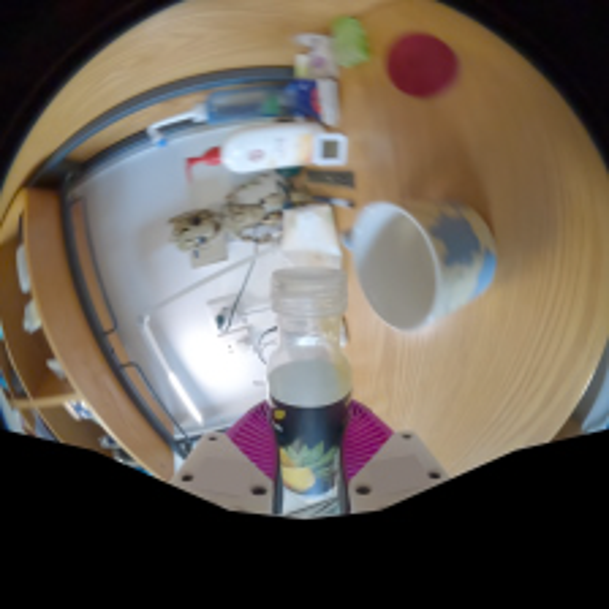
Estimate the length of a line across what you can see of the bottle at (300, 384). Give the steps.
Physical span ≈ 3.6 cm
Endpoints: (270, 384), (349, 384)
Apparent span = 349 − 270 = 79 px
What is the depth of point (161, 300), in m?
0.502
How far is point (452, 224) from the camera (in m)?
0.114
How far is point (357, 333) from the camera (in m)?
0.396
